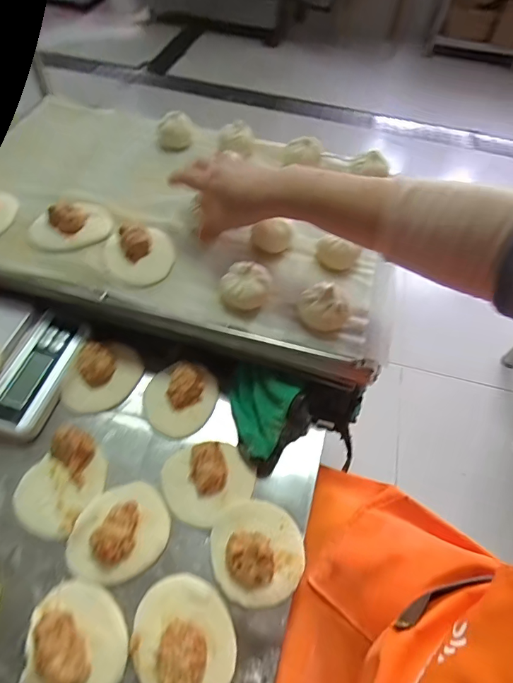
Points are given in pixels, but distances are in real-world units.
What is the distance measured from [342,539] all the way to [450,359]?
1.15 m

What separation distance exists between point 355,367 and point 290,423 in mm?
96

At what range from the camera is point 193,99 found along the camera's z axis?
2.53 metres

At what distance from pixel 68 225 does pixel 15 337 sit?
0.487 ft

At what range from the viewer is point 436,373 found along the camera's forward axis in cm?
147.3

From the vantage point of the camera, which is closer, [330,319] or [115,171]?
[330,319]

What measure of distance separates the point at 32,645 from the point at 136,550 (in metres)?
0.10

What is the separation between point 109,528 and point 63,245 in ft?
1.10

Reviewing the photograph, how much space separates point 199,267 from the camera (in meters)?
0.51

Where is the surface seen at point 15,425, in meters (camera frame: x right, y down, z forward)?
(-0.255, 0.089, 0.445)

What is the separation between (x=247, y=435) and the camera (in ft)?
1.51

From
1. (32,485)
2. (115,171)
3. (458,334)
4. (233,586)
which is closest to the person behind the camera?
(233,586)

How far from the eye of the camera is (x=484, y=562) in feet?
1.43

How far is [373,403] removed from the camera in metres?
1.47

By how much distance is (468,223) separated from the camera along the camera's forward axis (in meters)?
0.35

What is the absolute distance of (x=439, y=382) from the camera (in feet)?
4.83

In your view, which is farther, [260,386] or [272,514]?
[260,386]

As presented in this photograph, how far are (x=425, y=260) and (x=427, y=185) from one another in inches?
2.46

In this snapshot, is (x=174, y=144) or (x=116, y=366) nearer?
(x=116, y=366)

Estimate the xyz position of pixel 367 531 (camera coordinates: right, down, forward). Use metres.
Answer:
(0.121, 0.208, 0.459)

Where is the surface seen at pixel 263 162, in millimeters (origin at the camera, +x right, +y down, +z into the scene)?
(11, -287, 672)

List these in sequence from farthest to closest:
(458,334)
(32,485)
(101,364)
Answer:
(458,334)
(101,364)
(32,485)

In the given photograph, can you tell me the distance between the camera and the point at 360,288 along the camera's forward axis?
1.685 feet
